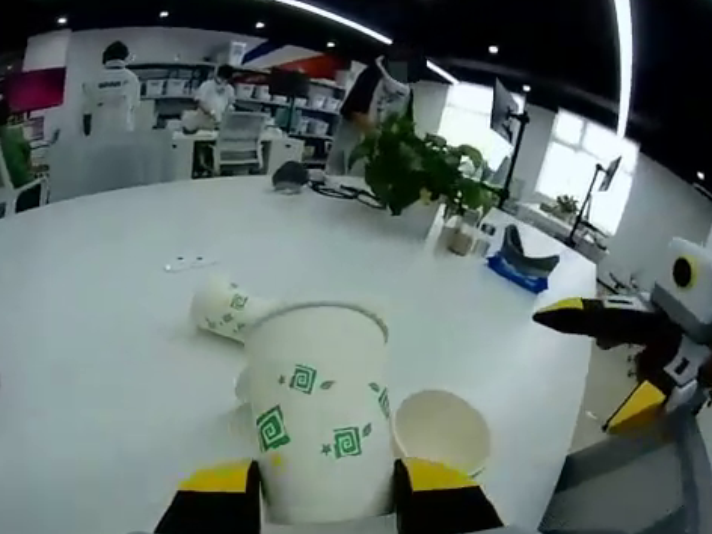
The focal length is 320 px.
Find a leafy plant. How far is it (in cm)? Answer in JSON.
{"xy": [409, 169], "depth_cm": 65.9}
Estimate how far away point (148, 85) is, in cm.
313.2
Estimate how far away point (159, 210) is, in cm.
67.6
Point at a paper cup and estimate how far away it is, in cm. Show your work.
Position in the image: (224, 311)
Opposite edges: (219, 334), (241, 289)
Size in pixels = √((241 − 219)² + (334 − 289)²) = 50 px
Real size ≈ 5.4 cm
Distance from the camera = focal length × real size / size in pixels = 320 × 5.4 / 50 = 34.6 cm
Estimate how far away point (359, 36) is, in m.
3.925
